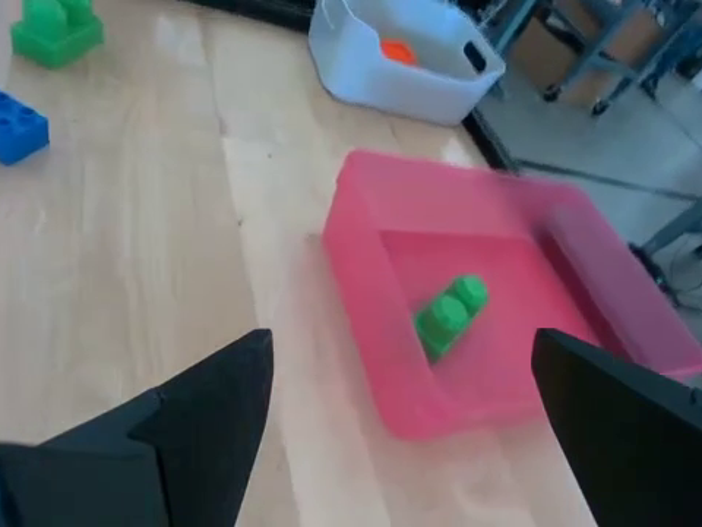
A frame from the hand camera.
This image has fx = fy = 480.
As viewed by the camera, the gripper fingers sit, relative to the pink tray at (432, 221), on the left.
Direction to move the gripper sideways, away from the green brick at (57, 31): right.
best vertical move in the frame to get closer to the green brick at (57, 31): up
